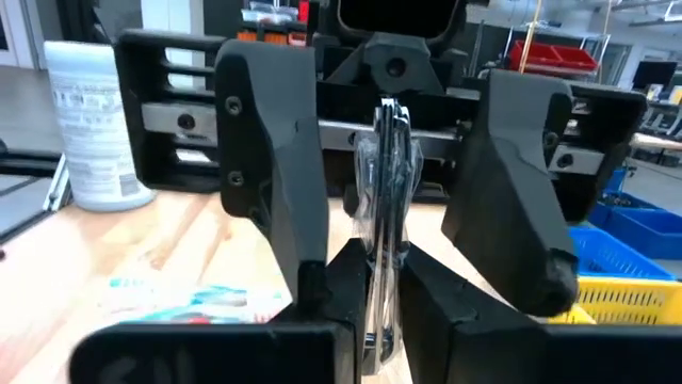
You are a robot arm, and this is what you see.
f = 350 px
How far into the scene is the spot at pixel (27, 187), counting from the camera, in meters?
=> 0.503
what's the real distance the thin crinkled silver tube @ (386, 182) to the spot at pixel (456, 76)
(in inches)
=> 2.7
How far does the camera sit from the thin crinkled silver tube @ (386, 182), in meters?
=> 0.088
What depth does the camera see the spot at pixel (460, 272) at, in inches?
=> 16.7
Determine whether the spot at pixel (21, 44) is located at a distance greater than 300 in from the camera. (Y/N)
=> N
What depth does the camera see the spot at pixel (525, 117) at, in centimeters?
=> 9.9
